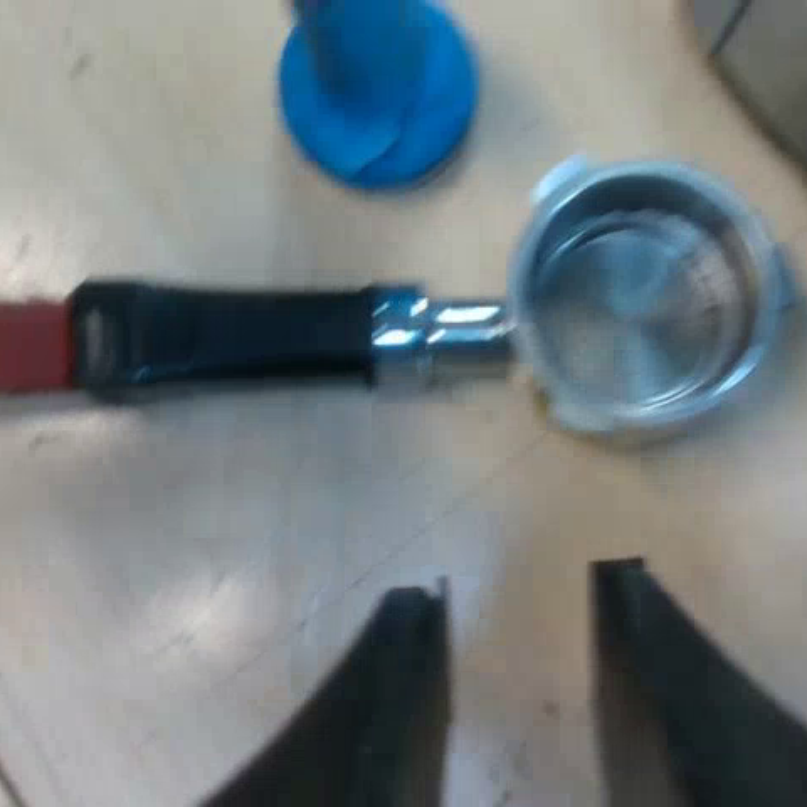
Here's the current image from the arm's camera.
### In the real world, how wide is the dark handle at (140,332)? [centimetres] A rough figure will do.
Close to 2 centimetres.

